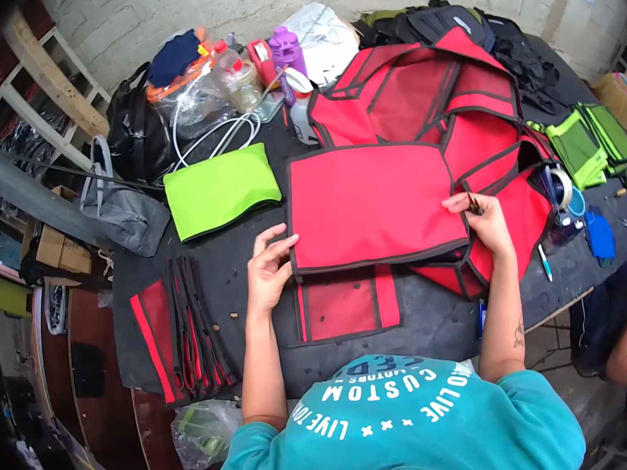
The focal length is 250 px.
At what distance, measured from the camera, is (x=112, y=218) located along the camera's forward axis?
42.9 cm

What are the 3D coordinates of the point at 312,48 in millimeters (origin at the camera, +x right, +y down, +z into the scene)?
(-13, -548, 600)

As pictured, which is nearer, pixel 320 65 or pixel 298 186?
pixel 298 186

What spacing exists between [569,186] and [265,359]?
2.208 feet

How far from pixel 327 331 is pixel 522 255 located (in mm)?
434

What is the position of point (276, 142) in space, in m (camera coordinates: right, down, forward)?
(-0.096, -0.235, 0.610)

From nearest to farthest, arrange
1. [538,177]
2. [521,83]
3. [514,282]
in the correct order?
[514,282], [538,177], [521,83]

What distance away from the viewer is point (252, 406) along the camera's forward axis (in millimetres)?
330

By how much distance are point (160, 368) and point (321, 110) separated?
66.5cm

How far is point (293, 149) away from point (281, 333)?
0.41 m

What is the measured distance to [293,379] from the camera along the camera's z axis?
0.42 m

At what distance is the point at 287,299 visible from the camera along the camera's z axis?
1.544 feet

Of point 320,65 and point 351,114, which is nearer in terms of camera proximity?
point 351,114

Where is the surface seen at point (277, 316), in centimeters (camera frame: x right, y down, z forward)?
(-6.9, 15.4, 45.7)

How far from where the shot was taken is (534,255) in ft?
1.30

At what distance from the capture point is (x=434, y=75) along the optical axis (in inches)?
16.34

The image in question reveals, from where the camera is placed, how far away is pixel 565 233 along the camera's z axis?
12.51 inches

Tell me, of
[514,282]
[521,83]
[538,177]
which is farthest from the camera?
[521,83]

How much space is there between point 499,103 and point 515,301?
362 millimetres

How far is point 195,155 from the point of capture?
649 millimetres

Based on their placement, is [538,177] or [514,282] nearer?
[514,282]

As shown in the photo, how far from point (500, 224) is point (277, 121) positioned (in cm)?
57.8

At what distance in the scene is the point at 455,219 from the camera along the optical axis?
0.35 meters
